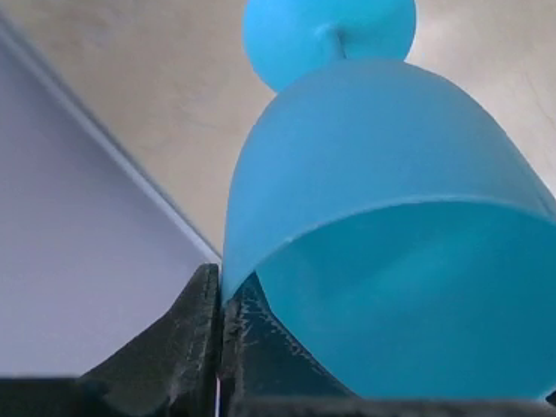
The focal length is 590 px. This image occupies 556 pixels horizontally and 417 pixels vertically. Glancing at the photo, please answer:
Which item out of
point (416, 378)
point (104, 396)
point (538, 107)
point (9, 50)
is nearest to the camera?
point (104, 396)

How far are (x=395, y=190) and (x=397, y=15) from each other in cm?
16.6

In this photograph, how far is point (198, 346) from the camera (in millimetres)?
91

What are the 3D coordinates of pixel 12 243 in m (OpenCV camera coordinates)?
(-0.208, 0.027, 0.454)

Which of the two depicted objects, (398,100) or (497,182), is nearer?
(497,182)

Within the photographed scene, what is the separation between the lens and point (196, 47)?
0.45 metres

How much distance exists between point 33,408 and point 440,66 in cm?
38.5

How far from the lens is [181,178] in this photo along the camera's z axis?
0.50 meters

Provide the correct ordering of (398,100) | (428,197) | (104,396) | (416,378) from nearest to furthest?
1. (104,396)
2. (428,197)
3. (398,100)
4. (416,378)

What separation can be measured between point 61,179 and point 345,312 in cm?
40.6

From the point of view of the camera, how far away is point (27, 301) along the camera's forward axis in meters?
0.43

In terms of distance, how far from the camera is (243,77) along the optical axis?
0.44 m

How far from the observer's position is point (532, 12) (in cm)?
35.0

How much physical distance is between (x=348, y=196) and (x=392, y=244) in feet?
0.27

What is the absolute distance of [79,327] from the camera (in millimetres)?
450

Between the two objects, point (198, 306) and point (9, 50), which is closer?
point (198, 306)

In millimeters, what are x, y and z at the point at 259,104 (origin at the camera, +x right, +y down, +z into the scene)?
(-14, -80, 445)

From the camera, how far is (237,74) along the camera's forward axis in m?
0.44

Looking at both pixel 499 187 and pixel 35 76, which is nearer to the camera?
pixel 499 187

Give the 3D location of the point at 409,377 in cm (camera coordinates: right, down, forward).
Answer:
(3.5, 4.5, 16.1)

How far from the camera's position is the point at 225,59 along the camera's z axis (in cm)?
44.0

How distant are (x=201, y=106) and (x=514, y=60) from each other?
23.3cm

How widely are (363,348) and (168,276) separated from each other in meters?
0.39
